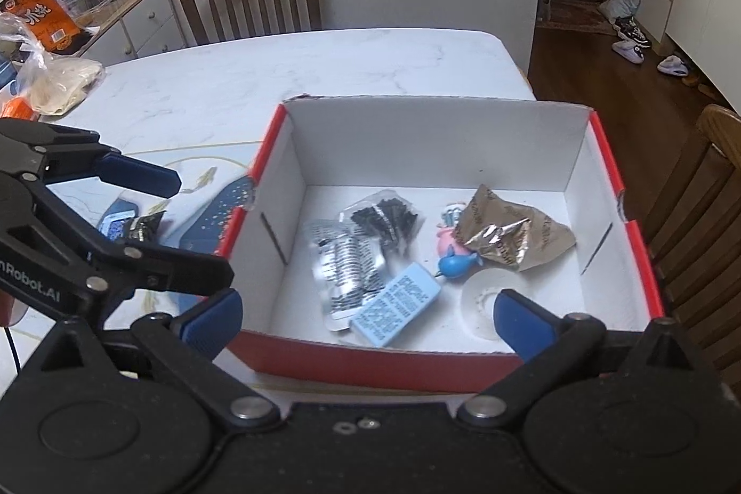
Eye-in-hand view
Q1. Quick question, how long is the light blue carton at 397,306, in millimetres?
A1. About 68 millimetres, I think.

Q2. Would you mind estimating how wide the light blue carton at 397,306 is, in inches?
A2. roughly 1.2 inches

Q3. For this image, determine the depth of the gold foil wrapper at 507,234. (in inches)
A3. Its depth is about 11.8 inches.

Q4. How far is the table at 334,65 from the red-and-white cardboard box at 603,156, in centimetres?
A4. approx 39.6 centimetres

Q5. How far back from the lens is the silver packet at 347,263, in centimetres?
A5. It's roughly 31.5 centimetres from the lens.

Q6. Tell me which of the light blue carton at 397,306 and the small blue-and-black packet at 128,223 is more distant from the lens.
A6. The small blue-and-black packet is further.

